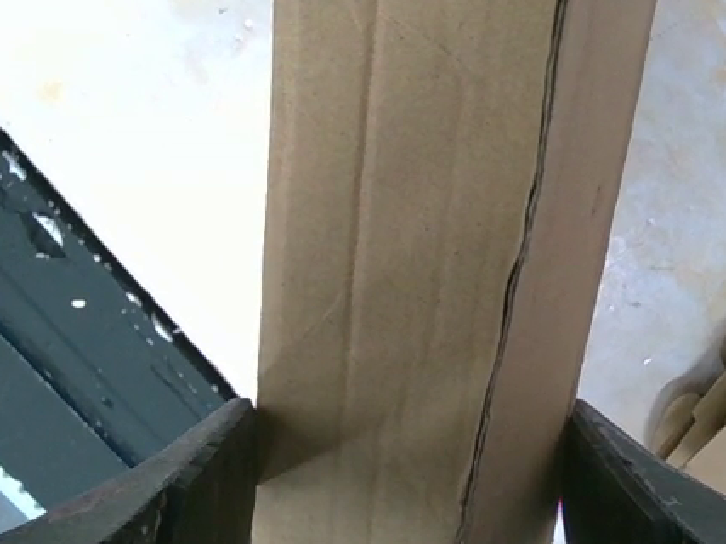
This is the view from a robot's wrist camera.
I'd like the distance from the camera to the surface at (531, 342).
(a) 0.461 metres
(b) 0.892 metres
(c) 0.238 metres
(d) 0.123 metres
d

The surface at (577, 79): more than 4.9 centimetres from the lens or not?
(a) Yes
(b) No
a

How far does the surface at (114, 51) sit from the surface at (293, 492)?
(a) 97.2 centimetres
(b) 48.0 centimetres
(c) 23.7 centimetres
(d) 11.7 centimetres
c

